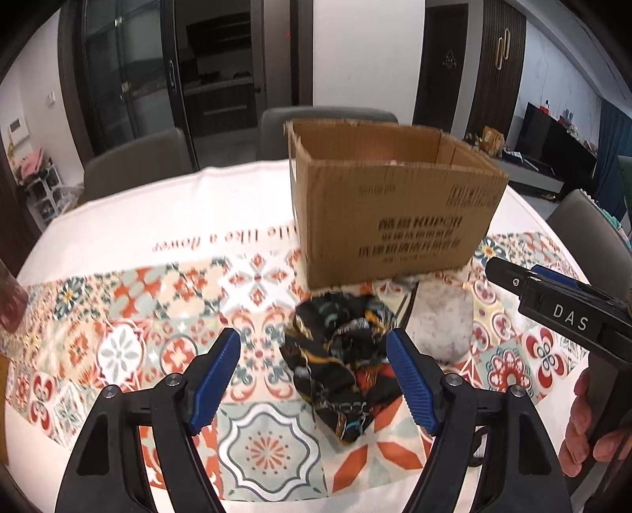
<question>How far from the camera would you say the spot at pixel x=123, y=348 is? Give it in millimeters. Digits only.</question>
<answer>217</answer>
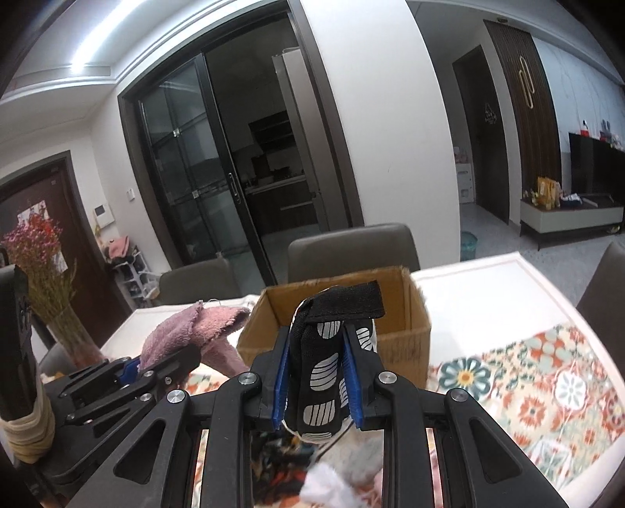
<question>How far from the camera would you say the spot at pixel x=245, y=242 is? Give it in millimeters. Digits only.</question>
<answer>1693</answer>
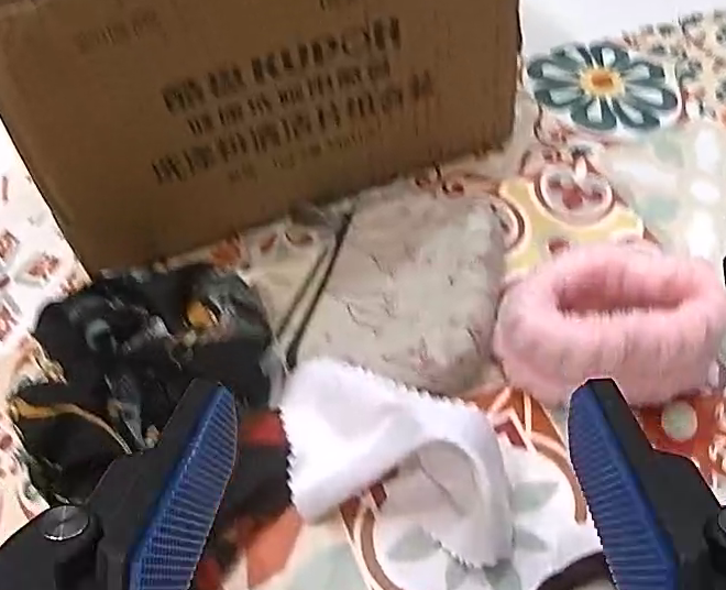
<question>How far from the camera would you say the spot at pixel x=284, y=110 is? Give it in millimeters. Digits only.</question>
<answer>281</answer>
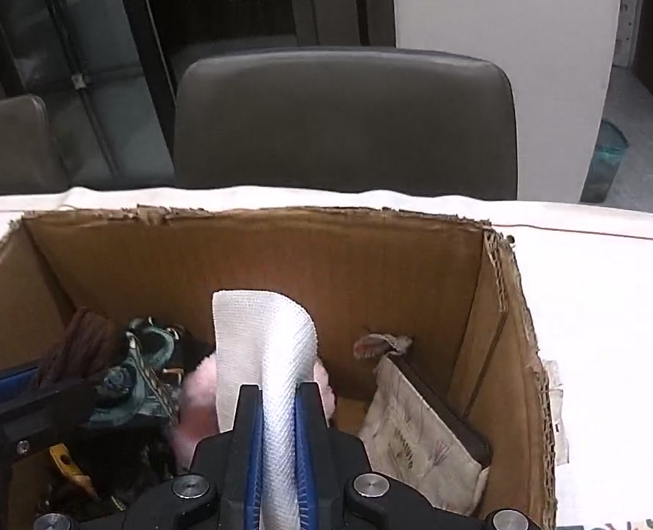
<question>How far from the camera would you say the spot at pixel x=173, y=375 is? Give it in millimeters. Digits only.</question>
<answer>185</answer>
